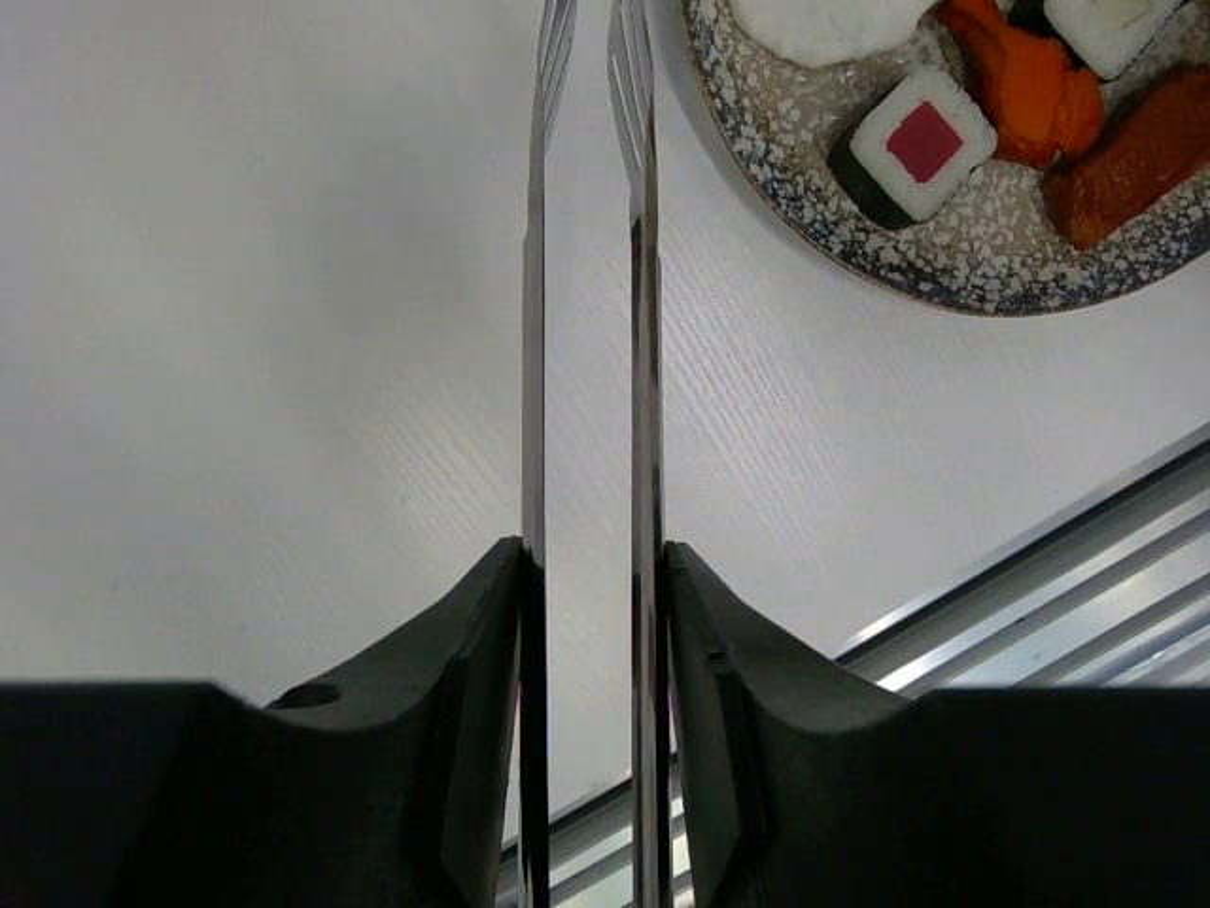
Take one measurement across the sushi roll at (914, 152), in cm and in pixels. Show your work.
Physical size ≈ 4.0 cm
Opposite edges: (872, 110), (953, 192)
Apparent size = √((953 − 872)² + (192 − 110)²) = 115 px
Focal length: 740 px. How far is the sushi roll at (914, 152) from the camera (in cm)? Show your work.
Depth = focal length × physical size / apparent size = 740 × 4.0 / 115 = 25.7 cm
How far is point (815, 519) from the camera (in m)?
0.317
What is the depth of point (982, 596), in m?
0.336
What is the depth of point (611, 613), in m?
0.321
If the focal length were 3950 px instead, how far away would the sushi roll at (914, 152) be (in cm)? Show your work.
Depth = focal length × physical size / apparent size = 3950 × 4.0 / 115 = 137.4 cm
